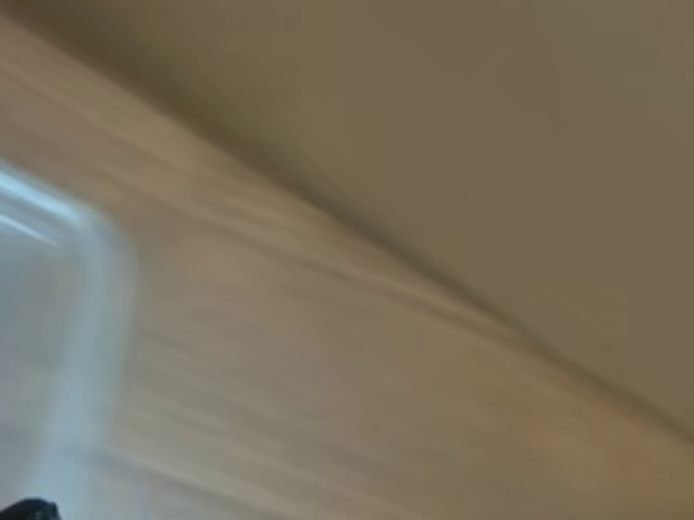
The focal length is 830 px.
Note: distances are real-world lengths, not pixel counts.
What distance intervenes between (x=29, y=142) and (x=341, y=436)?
198mm

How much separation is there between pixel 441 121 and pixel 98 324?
7.64 inches

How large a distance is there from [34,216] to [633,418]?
462mm

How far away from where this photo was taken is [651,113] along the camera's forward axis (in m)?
0.353

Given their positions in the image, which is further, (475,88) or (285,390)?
(285,390)

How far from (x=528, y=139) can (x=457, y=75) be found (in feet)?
0.164

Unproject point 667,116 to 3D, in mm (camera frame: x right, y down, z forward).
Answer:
(142, -64, 352)

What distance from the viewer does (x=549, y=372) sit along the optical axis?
54.6cm

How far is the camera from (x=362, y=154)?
1.396 feet

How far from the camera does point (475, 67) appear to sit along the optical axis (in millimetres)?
357

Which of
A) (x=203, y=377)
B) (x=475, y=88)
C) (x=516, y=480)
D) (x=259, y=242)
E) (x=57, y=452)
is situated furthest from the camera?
(x=516, y=480)

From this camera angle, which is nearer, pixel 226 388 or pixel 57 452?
pixel 57 452

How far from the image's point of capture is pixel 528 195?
422 mm

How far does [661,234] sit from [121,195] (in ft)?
0.884

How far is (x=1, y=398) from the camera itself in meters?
0.336

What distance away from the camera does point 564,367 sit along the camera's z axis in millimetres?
556

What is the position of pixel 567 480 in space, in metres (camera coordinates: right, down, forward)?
(0.142, 0.141, 0.520)

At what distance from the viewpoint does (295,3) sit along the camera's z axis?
1.153 ft

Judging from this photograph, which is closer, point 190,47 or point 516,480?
point 190,47

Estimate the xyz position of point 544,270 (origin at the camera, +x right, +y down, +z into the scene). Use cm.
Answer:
(11.6, 0.6, 47.7)

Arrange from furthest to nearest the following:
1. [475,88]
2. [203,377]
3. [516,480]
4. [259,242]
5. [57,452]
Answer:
[516,480]
[259,242]
[203,377]
[475,88]
[57,452]

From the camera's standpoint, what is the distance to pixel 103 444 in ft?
1.162

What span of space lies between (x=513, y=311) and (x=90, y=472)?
276mm
